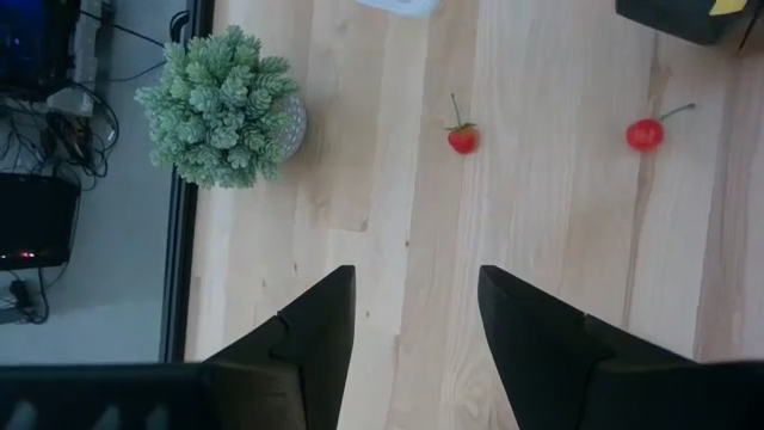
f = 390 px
Moving sideways, through which edge could the stem at [688, 106] leave the frame only after the longer trip: left or right? Answer in JSON. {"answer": "left"}
Always grabbing the rightmost remaining item in view, which of the stem at [688, 106] or the little strawberry at [466, 135] gets picked second? Answer in JSON. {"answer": "the little strawberry"}
If the next step is backing off from the little strawberry at [466, 135], which way, left or right in the camera image, should the gripper head? Answer in JSON. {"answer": "left"}
